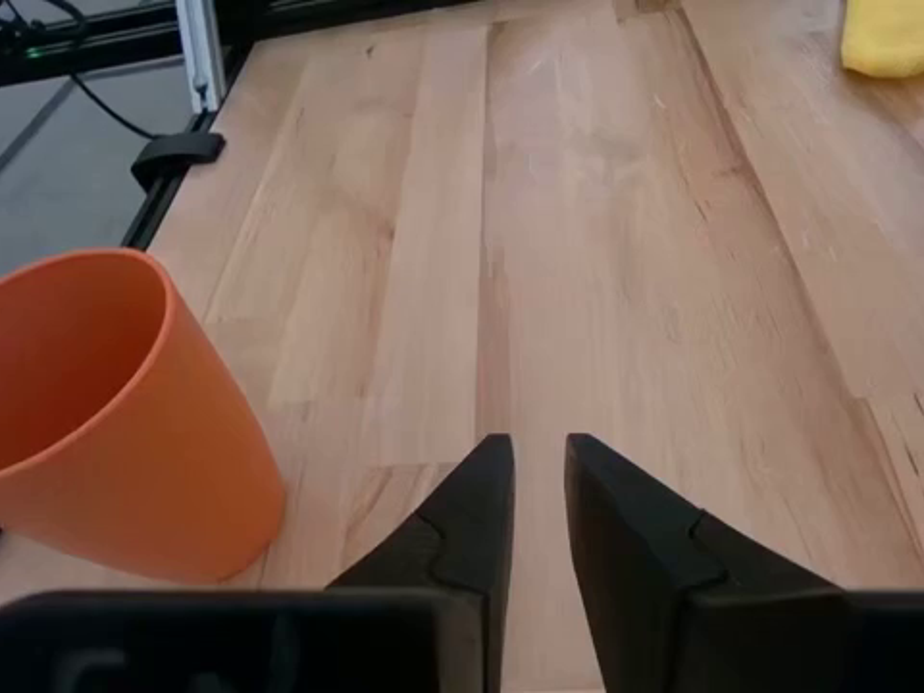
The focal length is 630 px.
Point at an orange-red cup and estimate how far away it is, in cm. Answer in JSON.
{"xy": [20, 384], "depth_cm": 18.6}
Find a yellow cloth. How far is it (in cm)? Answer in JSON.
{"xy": [905, 35], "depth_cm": 33.4}
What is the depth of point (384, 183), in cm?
35.5
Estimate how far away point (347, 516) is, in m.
0.227
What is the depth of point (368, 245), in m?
0.323
